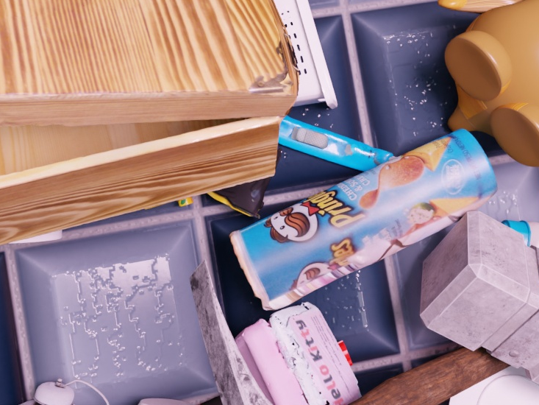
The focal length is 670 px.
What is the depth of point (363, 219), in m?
0.55
